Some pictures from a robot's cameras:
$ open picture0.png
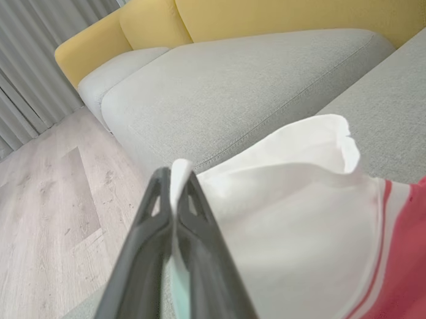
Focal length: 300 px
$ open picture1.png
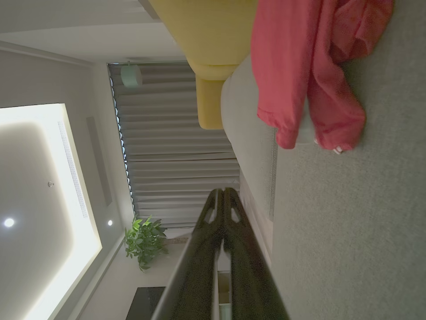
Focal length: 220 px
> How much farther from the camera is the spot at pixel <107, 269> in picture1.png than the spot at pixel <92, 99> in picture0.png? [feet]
5.4
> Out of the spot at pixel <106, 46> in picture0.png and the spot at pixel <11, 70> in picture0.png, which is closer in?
spot at pixel <106, 46> in picture0.png
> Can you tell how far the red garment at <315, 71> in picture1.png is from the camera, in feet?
0.5
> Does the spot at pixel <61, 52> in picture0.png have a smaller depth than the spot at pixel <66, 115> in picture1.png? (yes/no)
yes
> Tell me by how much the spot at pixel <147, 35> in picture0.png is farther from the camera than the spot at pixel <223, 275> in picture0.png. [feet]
6.2
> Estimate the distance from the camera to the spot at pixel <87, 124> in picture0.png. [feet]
8.0
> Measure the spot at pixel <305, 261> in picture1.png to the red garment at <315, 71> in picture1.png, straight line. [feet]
0.7
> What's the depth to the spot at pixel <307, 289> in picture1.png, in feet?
0.8
